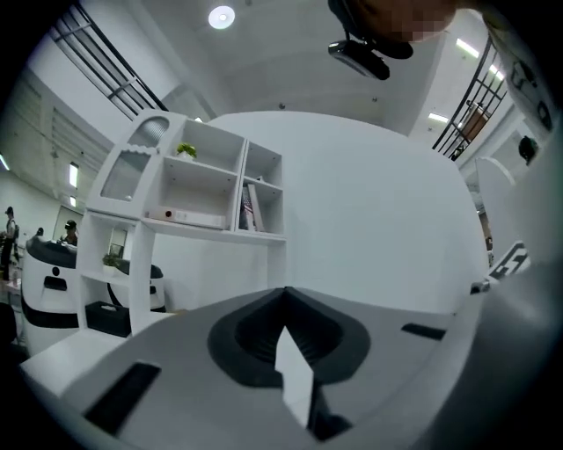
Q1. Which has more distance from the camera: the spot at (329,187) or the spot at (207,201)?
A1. The spot at (329,187).

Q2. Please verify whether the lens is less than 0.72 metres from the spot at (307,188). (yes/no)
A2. No.

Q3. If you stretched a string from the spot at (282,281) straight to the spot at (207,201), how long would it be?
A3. 0.590 metres.

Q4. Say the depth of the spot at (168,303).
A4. 0.873 metres.

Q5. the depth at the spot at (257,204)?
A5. 0.640 metres.

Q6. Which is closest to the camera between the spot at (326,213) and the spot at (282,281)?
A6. The spot at (282,281).

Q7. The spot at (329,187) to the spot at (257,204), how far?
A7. 0.554 metres.

